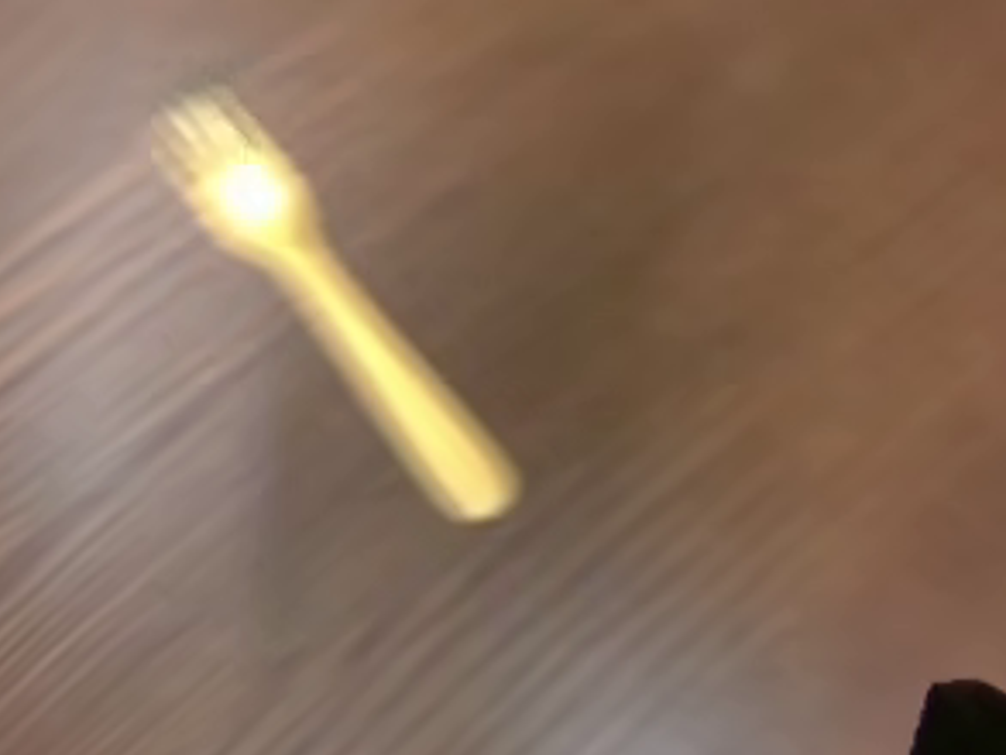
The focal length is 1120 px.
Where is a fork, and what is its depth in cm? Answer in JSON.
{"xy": [221, 159], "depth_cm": 34.8}
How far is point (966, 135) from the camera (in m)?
0.36
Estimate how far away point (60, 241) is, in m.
0.35
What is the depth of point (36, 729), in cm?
35.6
